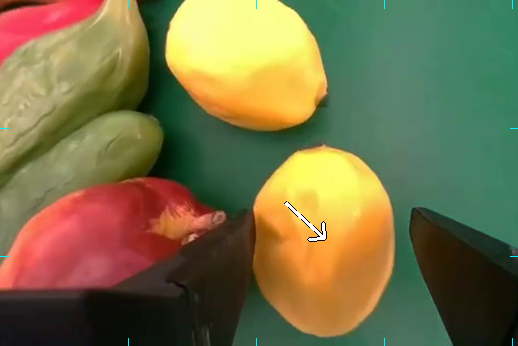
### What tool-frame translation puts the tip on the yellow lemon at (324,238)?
Head 0.1 inches left, 0.1 inches down and 0.2 inches back.

